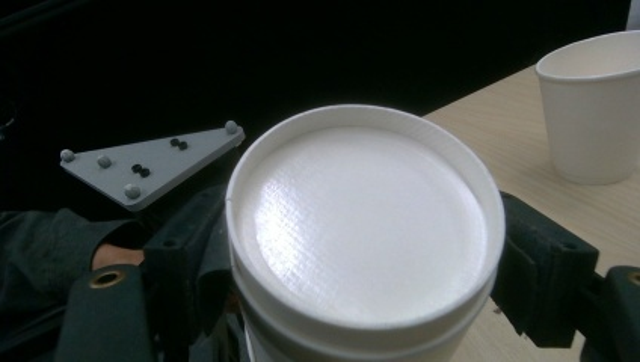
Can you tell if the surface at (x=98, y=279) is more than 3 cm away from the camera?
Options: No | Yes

Yes

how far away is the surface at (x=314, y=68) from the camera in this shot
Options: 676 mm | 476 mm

676 mm

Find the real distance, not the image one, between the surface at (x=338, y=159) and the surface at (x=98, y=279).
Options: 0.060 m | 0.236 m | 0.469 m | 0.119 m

0.060 m

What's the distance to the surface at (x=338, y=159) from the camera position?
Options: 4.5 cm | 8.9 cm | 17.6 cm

8.9 cm

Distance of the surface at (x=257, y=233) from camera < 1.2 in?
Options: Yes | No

No

